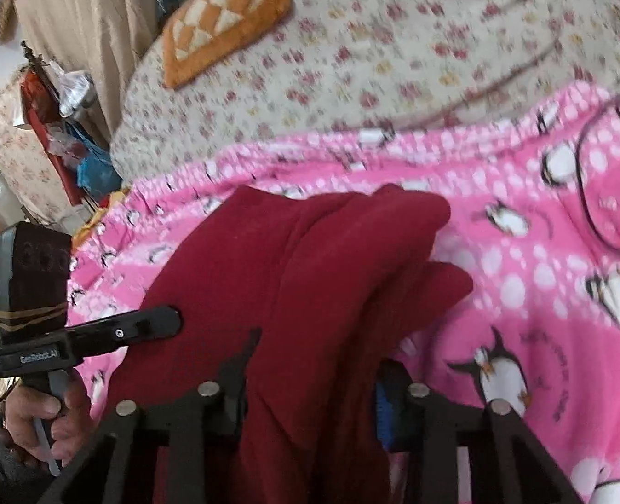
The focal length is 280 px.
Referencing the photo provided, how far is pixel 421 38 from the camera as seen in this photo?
0.293 meters

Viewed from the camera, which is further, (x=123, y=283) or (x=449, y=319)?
(x=123, y=283)

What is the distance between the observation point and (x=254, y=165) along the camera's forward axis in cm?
46.4

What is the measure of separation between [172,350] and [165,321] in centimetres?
1.8

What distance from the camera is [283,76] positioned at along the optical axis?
43.2cm

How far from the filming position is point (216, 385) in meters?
0.073

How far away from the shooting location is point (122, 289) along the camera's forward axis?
14.62 inches

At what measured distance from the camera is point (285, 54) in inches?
16.28

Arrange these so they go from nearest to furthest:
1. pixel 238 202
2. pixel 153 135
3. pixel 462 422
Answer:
pixel 462 422
pixel 238 202
pixel 153 135

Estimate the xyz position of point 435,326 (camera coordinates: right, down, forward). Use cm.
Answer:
(6.7, 3.9, 13.6)

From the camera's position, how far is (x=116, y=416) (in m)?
0.054

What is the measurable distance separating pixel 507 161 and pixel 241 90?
18.82 inches

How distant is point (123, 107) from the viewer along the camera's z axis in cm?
71.2

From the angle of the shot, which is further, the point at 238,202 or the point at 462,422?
the point at 238,202

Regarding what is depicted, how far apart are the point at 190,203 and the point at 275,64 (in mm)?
343

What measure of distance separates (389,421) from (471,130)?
0.334 m

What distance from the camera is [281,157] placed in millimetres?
418

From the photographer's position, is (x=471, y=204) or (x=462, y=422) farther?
(x=471, y=204)

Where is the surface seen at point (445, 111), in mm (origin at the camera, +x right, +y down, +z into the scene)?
(168, -176, 290)

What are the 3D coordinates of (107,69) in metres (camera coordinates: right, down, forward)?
(-0.763, -0.703, 0.691)

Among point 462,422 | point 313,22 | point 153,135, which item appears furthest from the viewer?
point 153,135

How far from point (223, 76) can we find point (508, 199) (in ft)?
1.834

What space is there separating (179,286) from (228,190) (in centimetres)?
38.7
